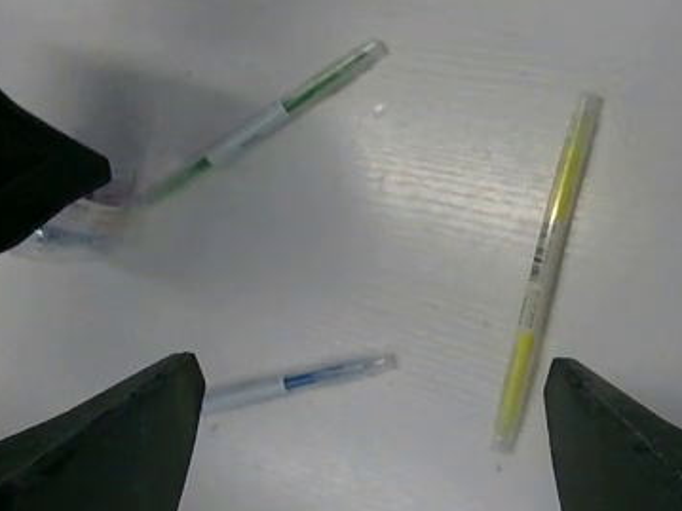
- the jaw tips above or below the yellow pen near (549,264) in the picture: below
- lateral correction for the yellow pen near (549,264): right
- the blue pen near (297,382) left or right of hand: left
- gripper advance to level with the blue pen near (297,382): 11 cm
